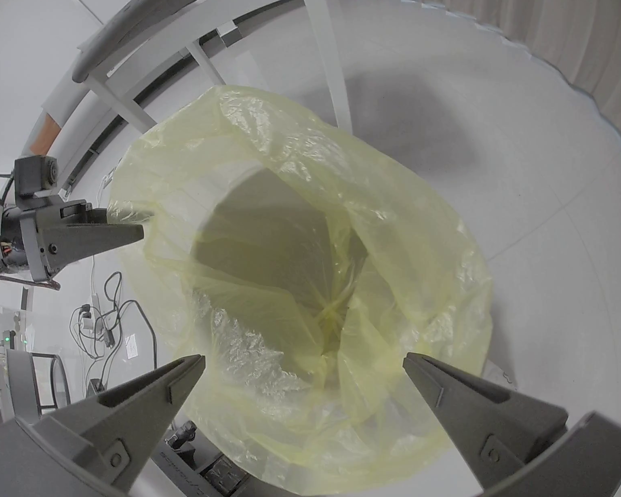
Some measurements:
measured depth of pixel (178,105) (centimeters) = 89.2
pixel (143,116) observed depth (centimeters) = 27.1
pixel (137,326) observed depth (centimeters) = 50.6
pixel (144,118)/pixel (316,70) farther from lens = pixel (316,70)
